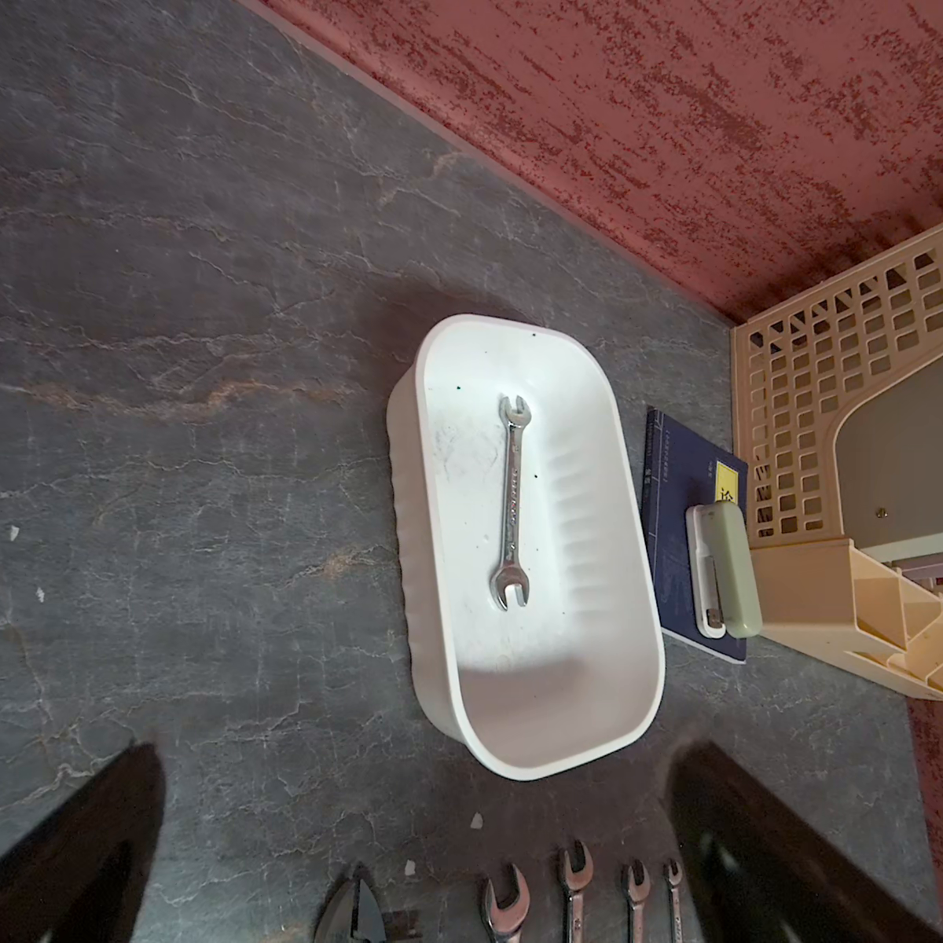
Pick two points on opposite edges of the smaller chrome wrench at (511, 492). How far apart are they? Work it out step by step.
Real size: about 12.9 cm
Edge pixels: (510, 585), (512, 402)
Apparent size = sqrt((512 - 510)^2 + (585 - 402)^2) = 183 px
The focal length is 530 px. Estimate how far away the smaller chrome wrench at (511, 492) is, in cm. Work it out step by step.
Depth = focal length * real size / apparent size = 530 * 12.9 / 183 = 37.4 cm
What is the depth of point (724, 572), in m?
0.437
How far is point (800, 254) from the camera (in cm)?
55.9
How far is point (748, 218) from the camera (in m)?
0.531
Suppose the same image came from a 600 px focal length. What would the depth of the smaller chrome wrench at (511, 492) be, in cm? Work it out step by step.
Depth = focal length * real size / apparent size = 600 * 12.9 / 183 = 42.3 cm
